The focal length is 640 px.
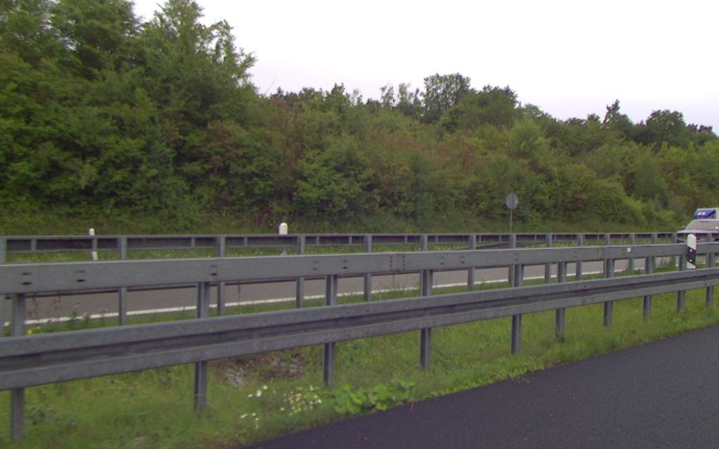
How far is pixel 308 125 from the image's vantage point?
28.1m

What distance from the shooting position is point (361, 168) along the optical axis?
2910cm

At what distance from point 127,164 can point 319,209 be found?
28.5ft

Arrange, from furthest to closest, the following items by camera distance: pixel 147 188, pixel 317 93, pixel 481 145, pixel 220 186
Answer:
pixel 481 145
pixel 317 93
pixel 220 186
pixel 147 188

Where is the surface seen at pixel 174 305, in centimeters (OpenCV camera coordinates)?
(-283, 120, 971)

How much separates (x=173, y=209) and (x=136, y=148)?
240 centimetres

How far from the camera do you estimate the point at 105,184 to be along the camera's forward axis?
70.1 ft

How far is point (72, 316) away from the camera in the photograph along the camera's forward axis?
8.58m

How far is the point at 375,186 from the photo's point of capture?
29.9 metres

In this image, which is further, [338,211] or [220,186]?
[338,211]

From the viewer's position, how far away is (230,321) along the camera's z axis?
8.40 m

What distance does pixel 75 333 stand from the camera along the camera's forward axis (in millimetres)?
7231

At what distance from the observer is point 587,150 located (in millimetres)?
75448

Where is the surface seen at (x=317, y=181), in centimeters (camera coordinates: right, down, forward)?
(-175, -173, 2633)

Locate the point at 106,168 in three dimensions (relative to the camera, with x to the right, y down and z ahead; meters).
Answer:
(-8.46, -1.82, 21.15)

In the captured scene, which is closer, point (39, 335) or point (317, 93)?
point (39, 335)

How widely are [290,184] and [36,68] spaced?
1002 cm

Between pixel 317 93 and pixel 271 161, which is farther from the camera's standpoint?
pixel 317 93

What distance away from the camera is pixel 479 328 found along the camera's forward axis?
9635 mm

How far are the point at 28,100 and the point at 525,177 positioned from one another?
2674 centimetres

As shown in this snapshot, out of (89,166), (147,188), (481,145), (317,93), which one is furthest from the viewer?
(481,145)

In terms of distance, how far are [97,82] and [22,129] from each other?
2941 mm

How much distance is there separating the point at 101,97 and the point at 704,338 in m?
19.5
